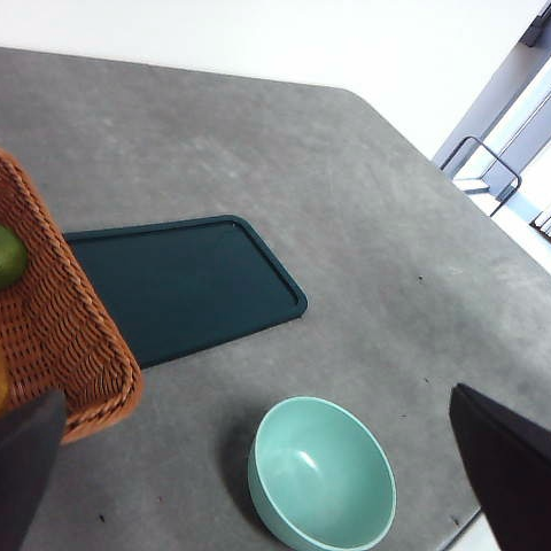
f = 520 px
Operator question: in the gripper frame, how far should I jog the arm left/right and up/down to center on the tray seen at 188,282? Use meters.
0.08m left / 0.13m down
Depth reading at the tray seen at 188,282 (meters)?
0.54m
